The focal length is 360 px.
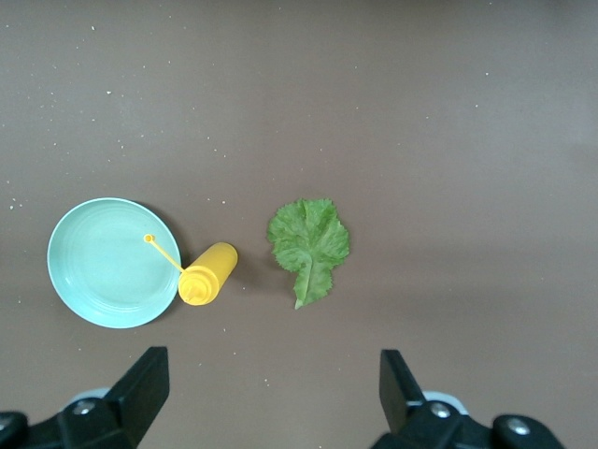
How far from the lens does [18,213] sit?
54.6 cm

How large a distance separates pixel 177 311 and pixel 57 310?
19.1 centimetres

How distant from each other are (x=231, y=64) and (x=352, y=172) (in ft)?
0.765

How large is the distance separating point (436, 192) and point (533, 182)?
146 millimetres

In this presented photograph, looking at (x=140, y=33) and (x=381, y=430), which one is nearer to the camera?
(x=140, y=33)

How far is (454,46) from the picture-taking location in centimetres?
50.8

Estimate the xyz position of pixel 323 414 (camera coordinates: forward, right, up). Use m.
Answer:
(0.594, 0.037, -0.312)

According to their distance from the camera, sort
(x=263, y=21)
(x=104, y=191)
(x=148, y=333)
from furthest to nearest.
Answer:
(x=148, y=333)
(x=104, y=191)
(x=263, y=21)

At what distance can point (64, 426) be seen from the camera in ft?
0.323

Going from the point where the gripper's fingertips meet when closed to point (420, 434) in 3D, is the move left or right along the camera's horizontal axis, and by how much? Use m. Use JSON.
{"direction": "right", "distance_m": 0.042}

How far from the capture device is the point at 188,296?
1.322 ft

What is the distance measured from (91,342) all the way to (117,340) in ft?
0.141

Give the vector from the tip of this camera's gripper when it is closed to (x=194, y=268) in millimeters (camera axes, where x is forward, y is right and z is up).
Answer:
(248, -111, 11)

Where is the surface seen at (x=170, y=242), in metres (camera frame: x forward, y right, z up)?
(0.529, -0.192, -0.024)

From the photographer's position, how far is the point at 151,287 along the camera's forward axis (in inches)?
21.78

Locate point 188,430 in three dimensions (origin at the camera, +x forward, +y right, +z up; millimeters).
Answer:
(600, -189, -342)

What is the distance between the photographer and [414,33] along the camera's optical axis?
1.660ft

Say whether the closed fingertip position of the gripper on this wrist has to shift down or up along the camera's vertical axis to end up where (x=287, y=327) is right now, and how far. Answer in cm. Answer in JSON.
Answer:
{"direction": "down", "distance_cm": 10.1}

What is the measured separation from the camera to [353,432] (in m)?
0.599

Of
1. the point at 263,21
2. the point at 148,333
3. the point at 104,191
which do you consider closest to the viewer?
the point at 263,21

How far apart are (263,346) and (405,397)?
1.615 ft

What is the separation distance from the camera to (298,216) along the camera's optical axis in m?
0.537

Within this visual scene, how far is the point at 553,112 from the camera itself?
1.711 feet

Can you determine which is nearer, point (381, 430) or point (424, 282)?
point (424, 282)

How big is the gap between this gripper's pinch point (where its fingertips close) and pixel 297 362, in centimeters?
44.7

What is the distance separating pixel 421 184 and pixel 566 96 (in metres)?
0.241

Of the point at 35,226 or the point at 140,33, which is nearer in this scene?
the point at 140,33
